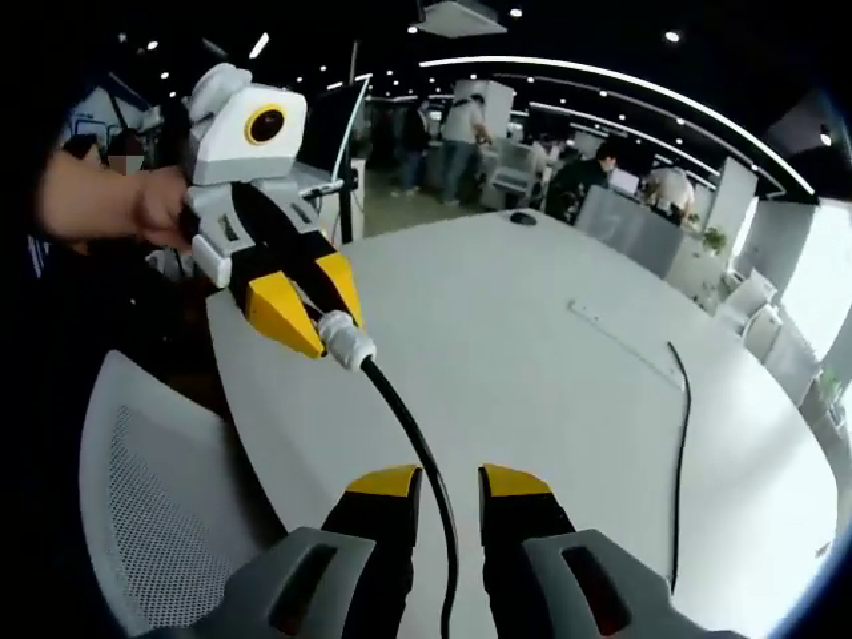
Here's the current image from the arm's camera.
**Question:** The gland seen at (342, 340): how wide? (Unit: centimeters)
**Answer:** 1.8 cm

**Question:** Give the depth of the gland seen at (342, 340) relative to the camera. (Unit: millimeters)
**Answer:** 123 mm

